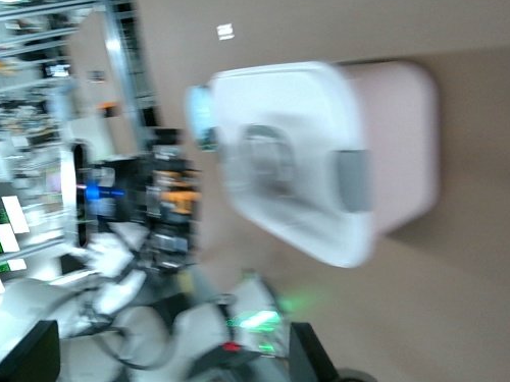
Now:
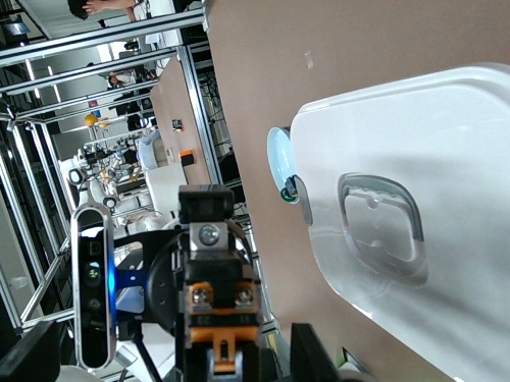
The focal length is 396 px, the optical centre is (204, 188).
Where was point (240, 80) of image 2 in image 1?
[165, 40]
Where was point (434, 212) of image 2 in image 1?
[298, 148]
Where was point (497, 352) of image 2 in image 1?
[326, 227]
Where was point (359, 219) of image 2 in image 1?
[260, 156]
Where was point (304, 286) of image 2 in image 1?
[219, 222]
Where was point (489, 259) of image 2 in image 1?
[323, 173]
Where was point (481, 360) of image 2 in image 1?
[320, 234]
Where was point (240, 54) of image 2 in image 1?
[166, 15]
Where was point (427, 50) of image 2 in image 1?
[310, 37]
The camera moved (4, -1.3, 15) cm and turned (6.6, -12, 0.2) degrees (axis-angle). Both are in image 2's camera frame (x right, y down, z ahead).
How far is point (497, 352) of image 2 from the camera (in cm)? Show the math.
In image 1: (326, 227)
Lens distortion: small
With the camera's turn undone = (326, 227) rotated by (-6.6, 12, -0.2) degrees = (428, 279)
Parallax in y = 279 - 352 = -73 px
Pixels from centre = 279 - 188 = 91 px
Depth = (focal length * move down - pixels from centre * move ahead) / parallax = (396 * (-1.3) - 91 * 15) / (-73) = (-514.8 - 1365) / (-73) = -1879.8 / (-73) = 25.8 cm
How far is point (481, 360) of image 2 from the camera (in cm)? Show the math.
In image 1: (320, 234)
Lens distortion: small
With the camera's turn undone = (320, 234) rotated by (-6.6, 12, -0.2) degrees = (422, 287)
Parallax in y = 287 - 360 = -73 px
Pixels from centre = 287 - 188 = 99 px
Depth = (focal length * move down - pixels from centre * move ahead) / parallax = (396 * (-1.3) - 99 * 15) / (-73) = (-514.8 - 1485) / (-73) = -1999.8 / (-73) = 27.4 cm
